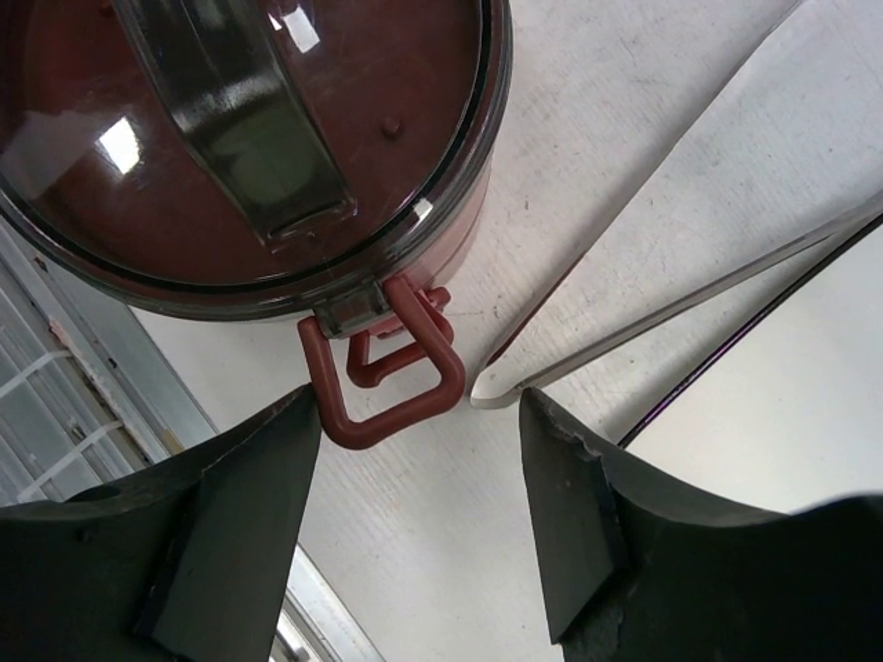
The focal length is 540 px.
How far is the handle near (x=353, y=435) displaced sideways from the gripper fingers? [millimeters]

My estimate is 16 millimeters left.

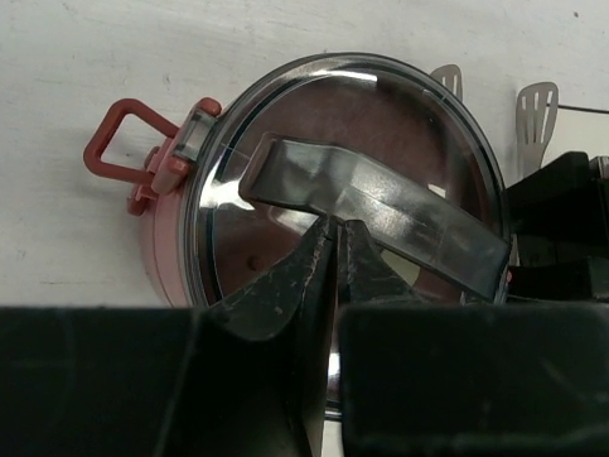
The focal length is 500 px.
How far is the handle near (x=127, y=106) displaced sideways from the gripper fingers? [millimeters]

My estimate is 115 millimeters left.

